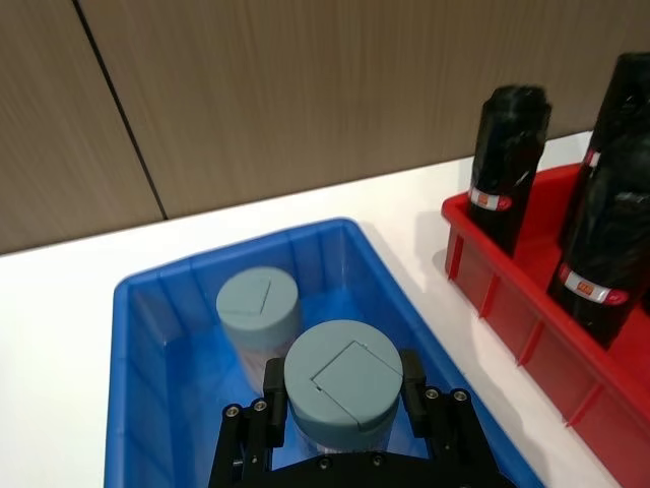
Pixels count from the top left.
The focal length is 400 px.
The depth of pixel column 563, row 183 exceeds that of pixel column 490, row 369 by fifty-seven millimetres.
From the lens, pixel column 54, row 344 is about three hundred thirty millimetres away.
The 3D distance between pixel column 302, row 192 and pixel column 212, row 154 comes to one hundred fifteen millimetres.
